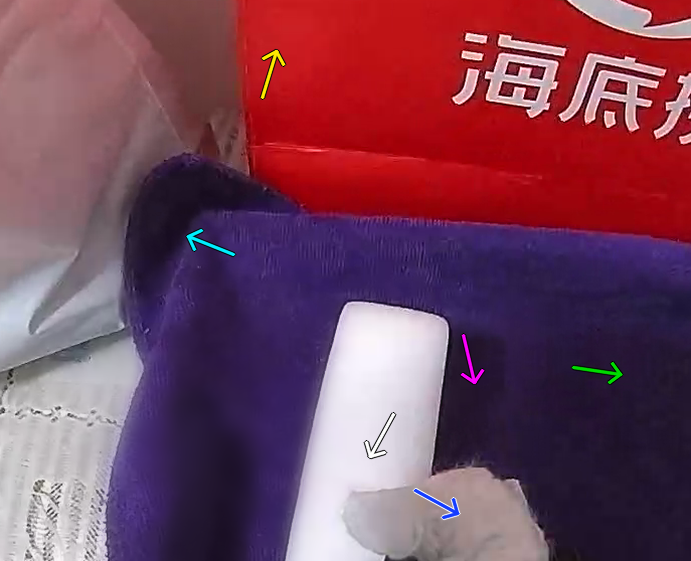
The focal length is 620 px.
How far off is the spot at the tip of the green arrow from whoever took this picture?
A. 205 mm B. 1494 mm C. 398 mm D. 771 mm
A

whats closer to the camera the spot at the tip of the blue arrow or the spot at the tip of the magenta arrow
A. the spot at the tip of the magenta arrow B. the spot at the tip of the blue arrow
B

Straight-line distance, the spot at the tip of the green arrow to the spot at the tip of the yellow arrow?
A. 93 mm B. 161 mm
B

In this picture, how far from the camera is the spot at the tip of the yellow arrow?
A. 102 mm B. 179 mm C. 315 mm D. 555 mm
B

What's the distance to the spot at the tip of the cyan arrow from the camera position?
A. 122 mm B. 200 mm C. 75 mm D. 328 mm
B

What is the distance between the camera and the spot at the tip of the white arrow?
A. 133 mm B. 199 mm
A

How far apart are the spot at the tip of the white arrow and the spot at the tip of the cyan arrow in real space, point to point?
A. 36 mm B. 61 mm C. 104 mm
C

